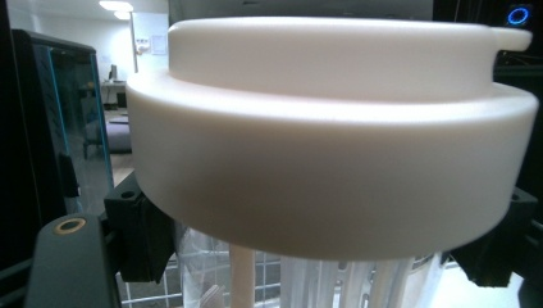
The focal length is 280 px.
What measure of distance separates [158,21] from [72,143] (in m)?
3.358

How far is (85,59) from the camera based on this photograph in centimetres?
133.7

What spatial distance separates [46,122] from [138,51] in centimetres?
346.4

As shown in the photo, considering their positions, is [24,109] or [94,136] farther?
[94,136]

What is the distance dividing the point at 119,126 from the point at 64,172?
2.201 m

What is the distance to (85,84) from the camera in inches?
52.57

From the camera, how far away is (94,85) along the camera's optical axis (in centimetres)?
144.1

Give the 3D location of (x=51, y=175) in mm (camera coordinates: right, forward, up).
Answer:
(-817, 1025, -78)

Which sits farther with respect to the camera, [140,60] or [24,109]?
[140,60]

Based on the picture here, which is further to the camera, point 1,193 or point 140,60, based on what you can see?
point 140,60

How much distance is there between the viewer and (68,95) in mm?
1157

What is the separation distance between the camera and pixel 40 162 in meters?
0.997

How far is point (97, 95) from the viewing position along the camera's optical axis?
148.8 cm

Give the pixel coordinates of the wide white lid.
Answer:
(333, 148)

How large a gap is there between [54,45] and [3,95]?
0.313 m

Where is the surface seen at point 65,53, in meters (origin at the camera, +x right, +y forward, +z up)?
(-0.858, 1.150, 0.421)

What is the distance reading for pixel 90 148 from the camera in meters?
1.358

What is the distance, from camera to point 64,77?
3.710ft
